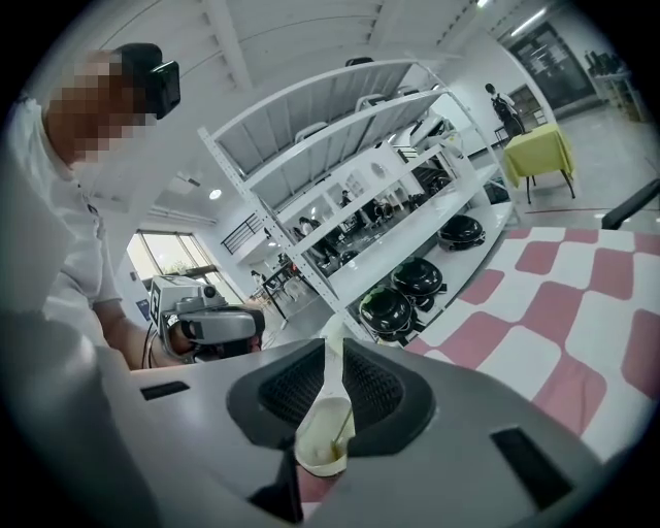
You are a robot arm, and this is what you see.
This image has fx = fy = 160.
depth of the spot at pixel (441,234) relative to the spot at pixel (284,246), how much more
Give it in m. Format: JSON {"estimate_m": 0.51}
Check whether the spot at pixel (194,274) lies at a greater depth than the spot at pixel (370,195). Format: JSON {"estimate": true}
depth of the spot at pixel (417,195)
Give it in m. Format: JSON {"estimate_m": 1.69}
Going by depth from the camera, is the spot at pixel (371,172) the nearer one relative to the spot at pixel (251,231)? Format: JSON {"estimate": true}
